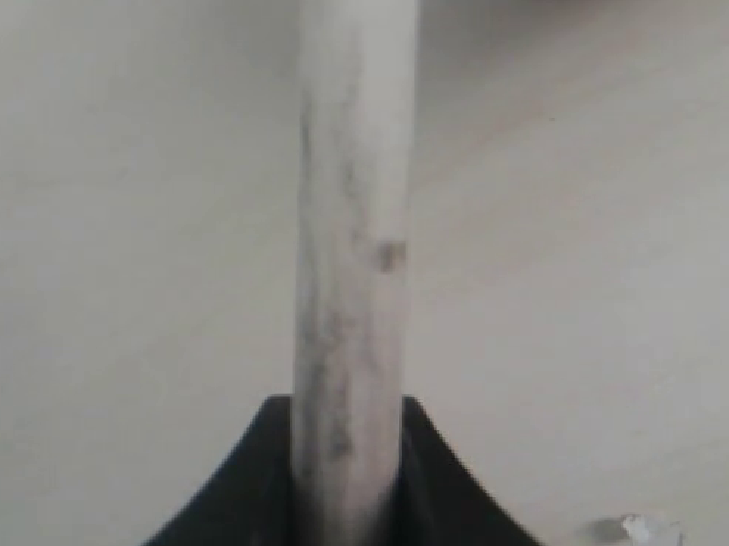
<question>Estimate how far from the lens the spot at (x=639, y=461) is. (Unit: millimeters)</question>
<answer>290 millimeters.</answer>
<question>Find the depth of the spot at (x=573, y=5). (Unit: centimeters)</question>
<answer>26.3 centimeters.</answer>
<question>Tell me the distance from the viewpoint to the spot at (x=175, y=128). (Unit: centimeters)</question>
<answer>30.5 centimeters.</answer>
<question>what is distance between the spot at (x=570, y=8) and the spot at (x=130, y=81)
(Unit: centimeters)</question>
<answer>17.9 centimeters.</answer>
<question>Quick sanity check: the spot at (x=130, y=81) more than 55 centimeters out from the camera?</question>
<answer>Nope.</answer>
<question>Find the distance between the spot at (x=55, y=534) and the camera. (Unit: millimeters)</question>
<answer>359 millimeters.</answer>
